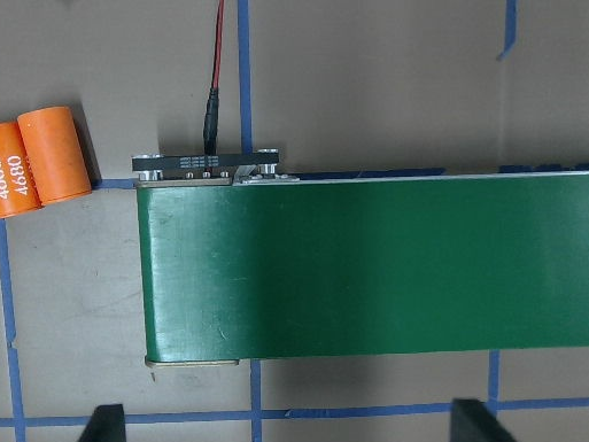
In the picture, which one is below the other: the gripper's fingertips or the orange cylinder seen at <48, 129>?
the gripper's fingertips
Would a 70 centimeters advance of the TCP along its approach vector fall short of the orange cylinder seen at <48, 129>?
no
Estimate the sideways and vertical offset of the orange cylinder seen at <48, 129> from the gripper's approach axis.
left by 7.1 inches and up by 4.1 inches
